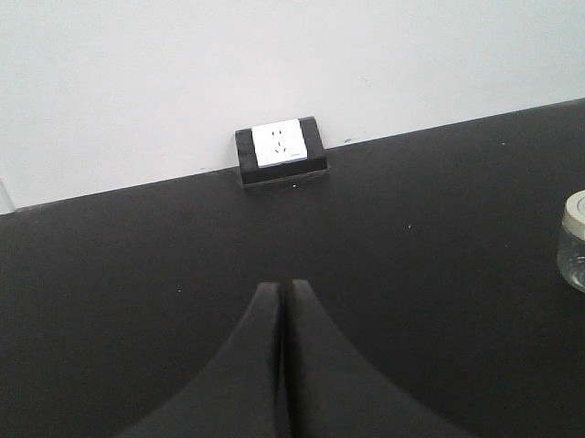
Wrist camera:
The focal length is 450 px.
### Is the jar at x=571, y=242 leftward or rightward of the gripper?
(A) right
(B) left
A

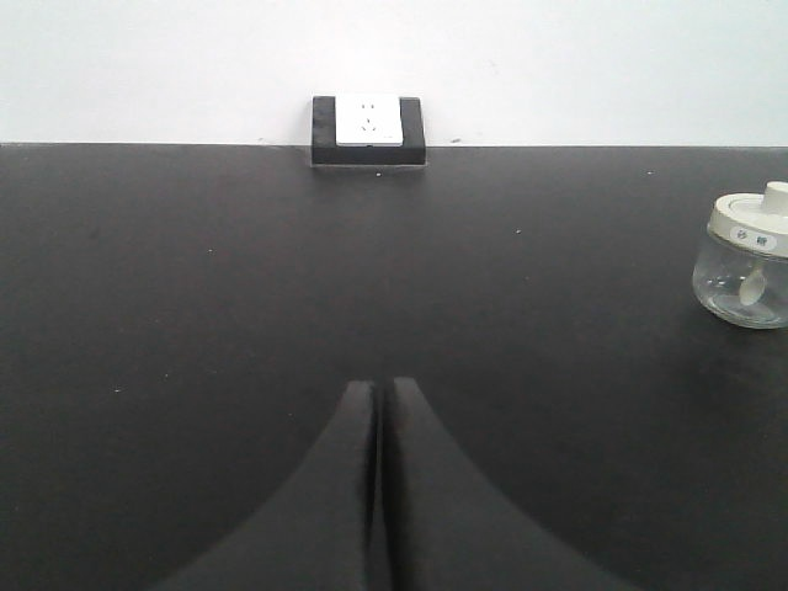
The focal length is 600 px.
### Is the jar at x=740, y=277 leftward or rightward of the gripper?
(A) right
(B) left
A

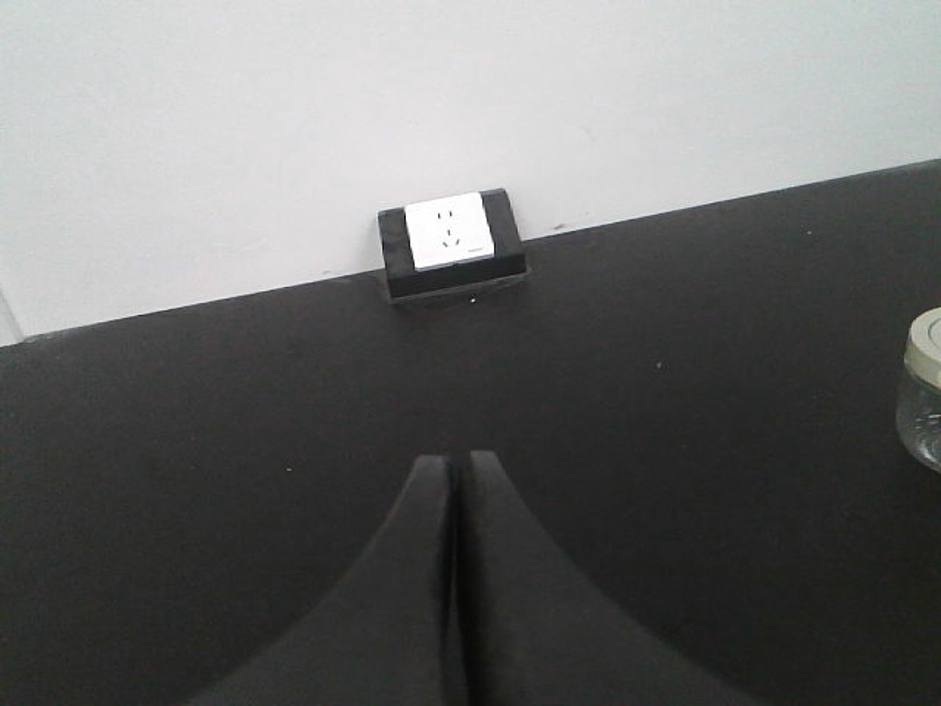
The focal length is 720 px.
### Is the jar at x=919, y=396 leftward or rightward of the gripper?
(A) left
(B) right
B

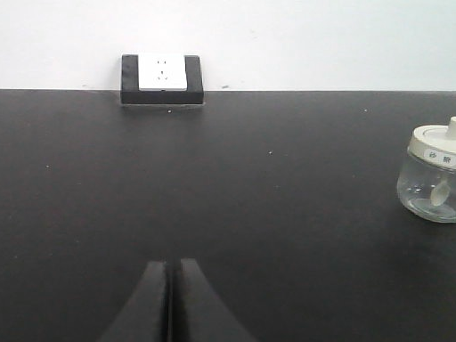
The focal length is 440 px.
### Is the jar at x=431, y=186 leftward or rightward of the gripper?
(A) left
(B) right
B

